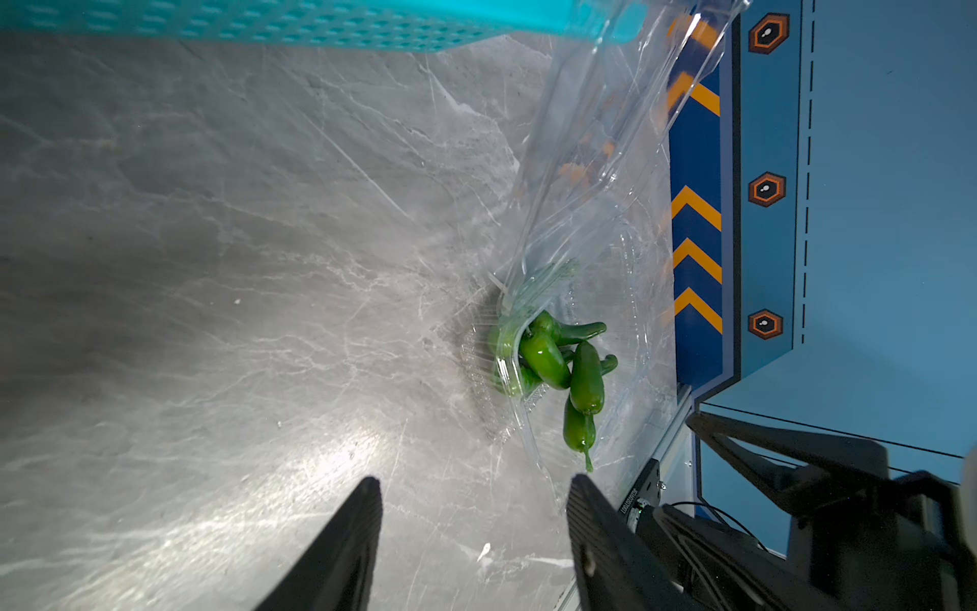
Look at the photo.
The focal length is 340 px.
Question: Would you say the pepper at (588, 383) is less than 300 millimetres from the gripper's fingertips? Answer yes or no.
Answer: yes

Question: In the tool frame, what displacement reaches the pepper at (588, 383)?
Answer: 79 millimetres right, 73 millimetres down, 133 millimetres forward

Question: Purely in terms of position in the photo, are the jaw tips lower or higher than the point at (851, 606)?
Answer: higher

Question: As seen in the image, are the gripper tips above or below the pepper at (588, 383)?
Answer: below

